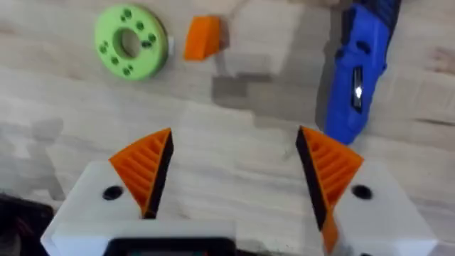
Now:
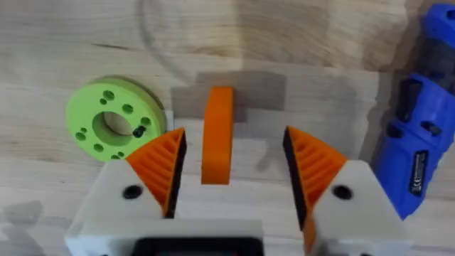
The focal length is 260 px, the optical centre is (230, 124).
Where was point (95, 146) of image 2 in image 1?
[113, 59]
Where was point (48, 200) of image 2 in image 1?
[67, 117]
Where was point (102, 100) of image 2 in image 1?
[121, 17]
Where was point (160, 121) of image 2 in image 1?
[163, 41]
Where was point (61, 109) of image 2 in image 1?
[91, 31]
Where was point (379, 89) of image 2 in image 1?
[331, 25]
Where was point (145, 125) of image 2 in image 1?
[151, 42]
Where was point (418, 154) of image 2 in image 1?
[355, 70]
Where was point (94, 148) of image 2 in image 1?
[111, 61]
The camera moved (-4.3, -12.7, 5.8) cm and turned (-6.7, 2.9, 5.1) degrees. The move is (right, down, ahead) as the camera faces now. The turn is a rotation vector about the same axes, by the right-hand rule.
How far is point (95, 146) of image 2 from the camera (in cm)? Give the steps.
In image 1: (113, 59)
Lens distortion: small
With the camera's turn undone = (113, 59) rotated by (6.7, -2.9, -5.1) degrees = (85, 36)
Shift in y = 36 - 146 = -110 px
Pixels from centre = 36 - 124 = -88 px
Depth = (focal length * move down - pixels from centre * move ahead) / shift = (260 * (-12.7) - (-88) * 5.8) / (-110) = (-3302 - (-510.4)) / (-110) = -2791.6 / (-110) = 25.4 cm
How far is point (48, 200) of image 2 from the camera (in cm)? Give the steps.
In image 1: (67, 117)
Lens distortion: small
With the camera's turn undone = (67, 117) rotated by (6.7, -2.9, -5.1) degrees = (45, 101)
Shift in y = 101 - 200 = -99 px
Pixels from centre = 101 - 124 = -23 px
Depth = (focal length * move down - pixels from centre * move ahead) / shift = (260 * (-12.7) - (-23) * 5.8) / (-99) = (-3302 - (-133.4)) / (-99) = -3168.6 / (-99) = 32.0 cm
